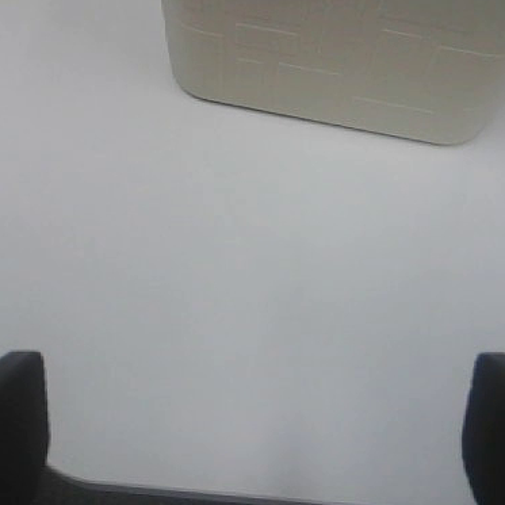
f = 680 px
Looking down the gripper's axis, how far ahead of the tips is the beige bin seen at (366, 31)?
8.9 in from the fingertips.
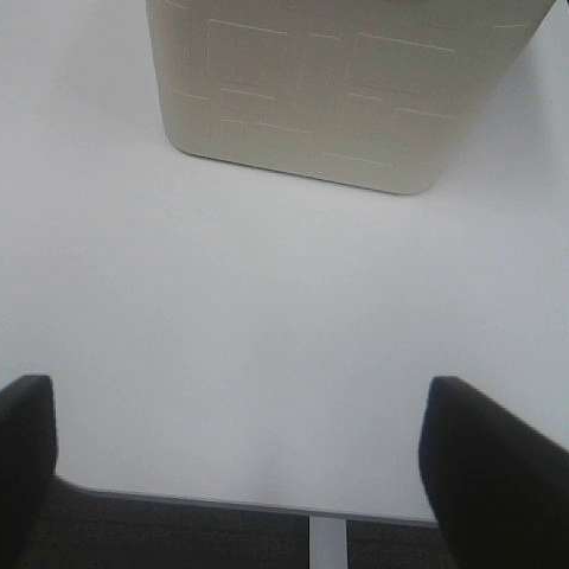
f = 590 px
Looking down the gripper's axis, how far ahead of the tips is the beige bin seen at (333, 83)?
8.6 in from the fingertips.
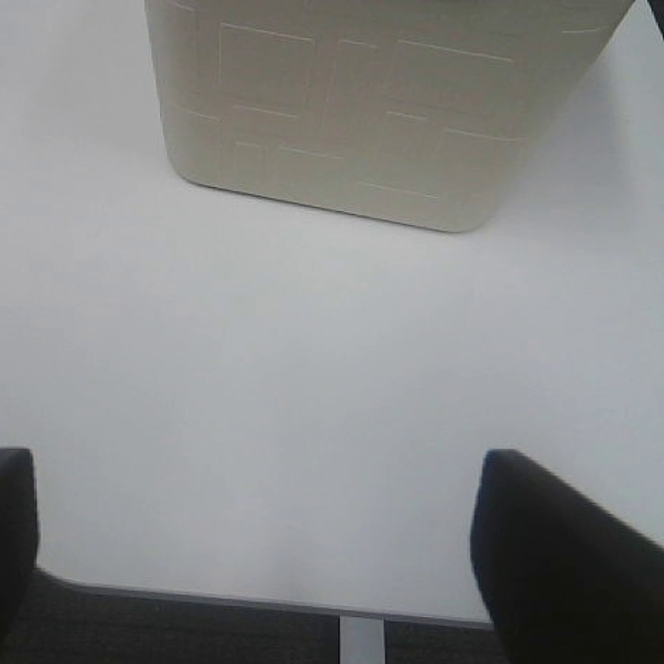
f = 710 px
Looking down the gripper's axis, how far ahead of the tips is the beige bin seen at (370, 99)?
8.6 in from the fingertips.
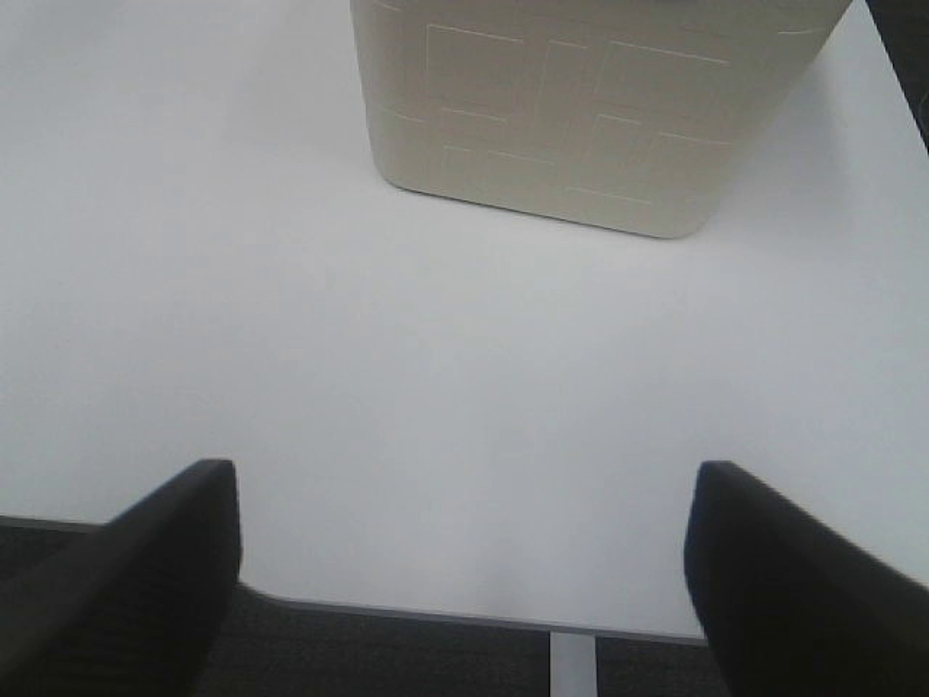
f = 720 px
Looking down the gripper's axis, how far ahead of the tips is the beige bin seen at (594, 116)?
8.8 in from the fingertips.
